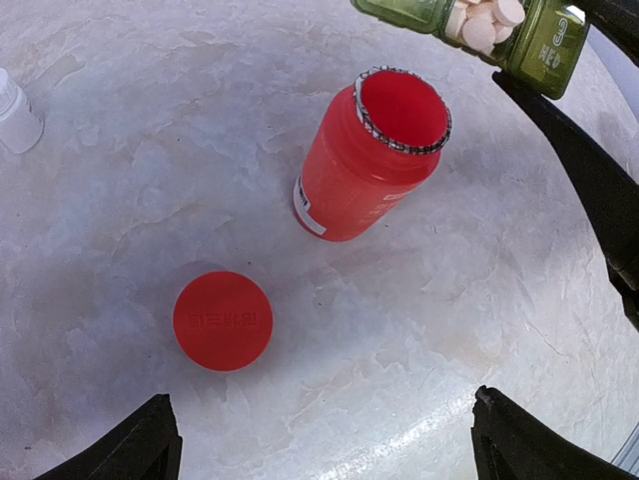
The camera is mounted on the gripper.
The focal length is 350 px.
**Question:** After rotating this photo by 180 degrees, is the small white bottle at (21, 135) to the right or left of the red cap at (223, 314)?
[A] left [B] right
**Answer:** B

**Question:** Would the centre of the photo get closer to the small white bottle at (21, 135) if the small white bottle at (21, 135) were nudged slightly leftward?
[A] yes [B] no
**Answer:** B

**Question:** Would pulling the red cap at (223, 314) toward the red bottle at (384, 130) mean dragging it to the right in the image?
[A] yes [B] no
**Answer:** A

